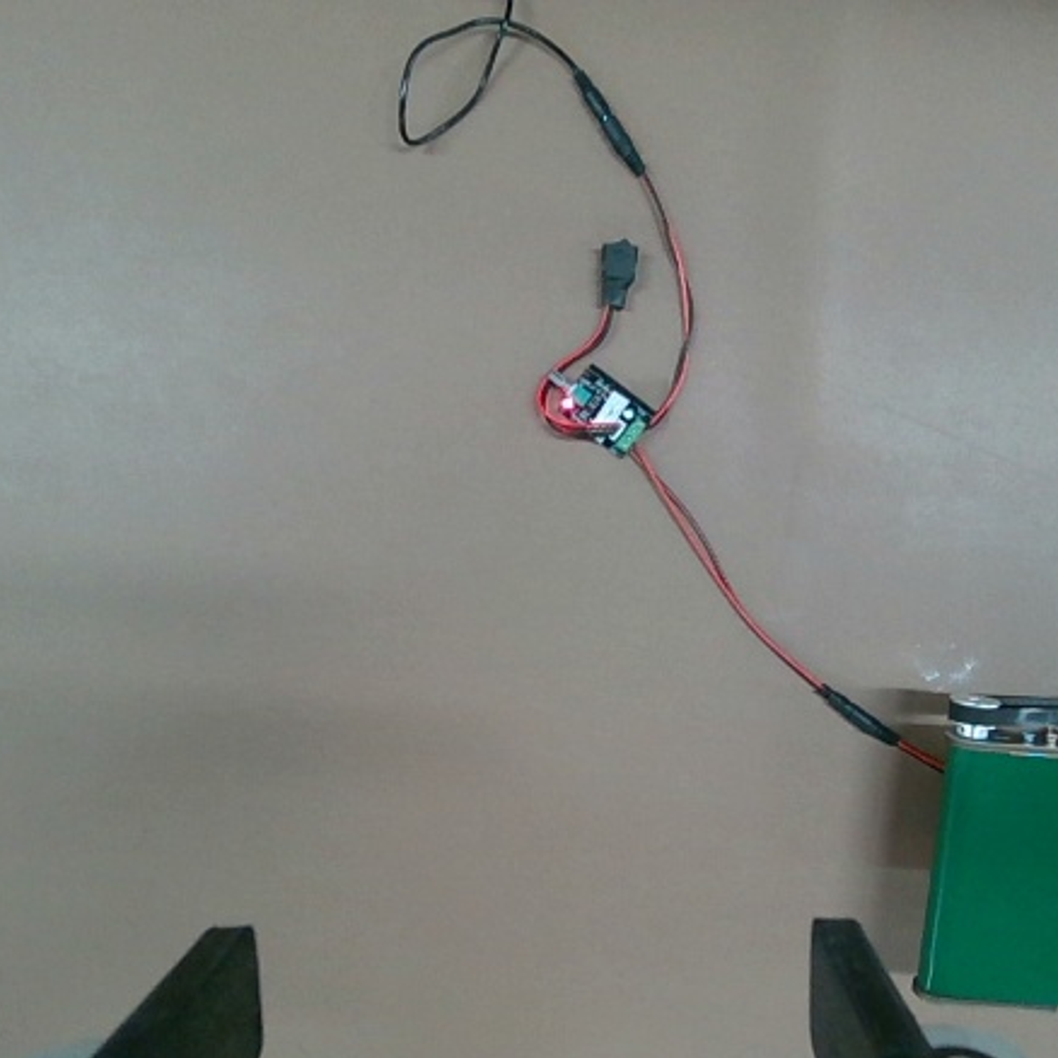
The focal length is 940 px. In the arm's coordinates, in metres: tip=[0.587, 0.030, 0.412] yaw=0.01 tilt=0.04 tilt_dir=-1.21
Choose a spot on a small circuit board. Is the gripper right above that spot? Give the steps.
Small circuit board: pixel (602, 409)
Going straight down, the gripper lands at: (574, 606)
Gap right in the image ≈ 0.020 m
Gap up in the image ≈ 0.119 m
Image right, in the arm's axes = (cos(yaw), sin(yaw)) = (cos(0.01), sin(0.01)) = (1.000, 0.010)
Image up, in the arm's axes = (-sin(yaw), cos(yaw)) = (-0.010, 1.000)
Move = gap right × image right + gap up × image up = 0.020 × (1.000, 0.010) + 0.119 × (-0.010, 1.000) = (0.019, 0.119) m
Goal = tip + move = (0.587, 0.030) + (0.019, 0.119) = (0.606, 0.149) m
Distance to move = √(0.019² + 0.119²) = 0.121 m
Lined up (within 0.02 m)? 0.121 ≥ 0.02, so no
